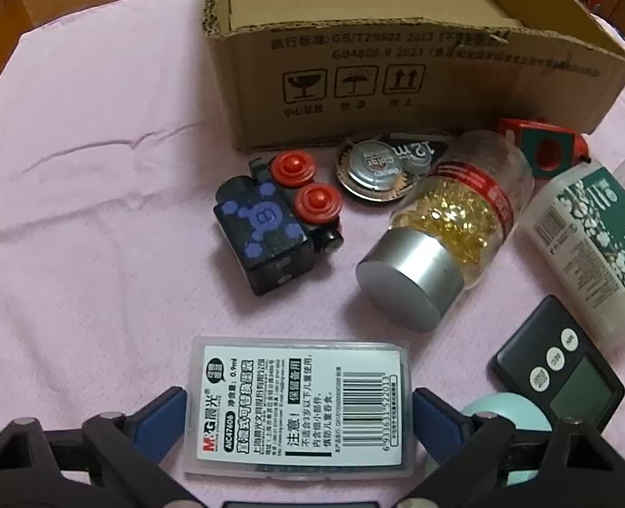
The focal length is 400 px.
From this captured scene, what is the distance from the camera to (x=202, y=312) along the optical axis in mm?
165

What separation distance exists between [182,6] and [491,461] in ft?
1.230

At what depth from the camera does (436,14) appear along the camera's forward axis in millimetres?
271

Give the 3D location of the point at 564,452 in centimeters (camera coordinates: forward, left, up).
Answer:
(6.7, -5.7, -4.2)

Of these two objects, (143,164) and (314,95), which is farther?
(143,164)

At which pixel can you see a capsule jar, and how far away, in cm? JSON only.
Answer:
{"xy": [443, 229], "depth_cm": 14.1}

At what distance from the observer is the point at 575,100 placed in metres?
0.194

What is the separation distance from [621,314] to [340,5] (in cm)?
28.0

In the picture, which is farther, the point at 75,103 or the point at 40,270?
the point at 75,103

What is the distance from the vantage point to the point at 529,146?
16.8 centimetres

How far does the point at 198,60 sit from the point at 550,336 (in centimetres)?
26.8

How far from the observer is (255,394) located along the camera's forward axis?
136 millimetres

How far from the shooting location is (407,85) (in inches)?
7.05

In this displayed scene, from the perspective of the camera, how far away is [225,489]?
12.8 cm

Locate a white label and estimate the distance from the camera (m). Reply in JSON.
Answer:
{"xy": [299, 408], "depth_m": 0.133}

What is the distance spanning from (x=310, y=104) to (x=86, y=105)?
0.161m

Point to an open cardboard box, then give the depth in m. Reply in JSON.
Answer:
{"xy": [412, 62], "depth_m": 0.167}

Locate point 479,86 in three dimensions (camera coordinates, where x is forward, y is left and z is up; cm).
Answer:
(18.3, -8.7, 8.9)

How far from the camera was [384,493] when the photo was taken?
13.0 cm

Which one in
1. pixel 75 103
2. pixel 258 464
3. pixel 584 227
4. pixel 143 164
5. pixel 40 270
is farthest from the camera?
pixel 75 103

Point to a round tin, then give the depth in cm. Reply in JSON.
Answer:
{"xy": [374, 166], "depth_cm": 19.0}
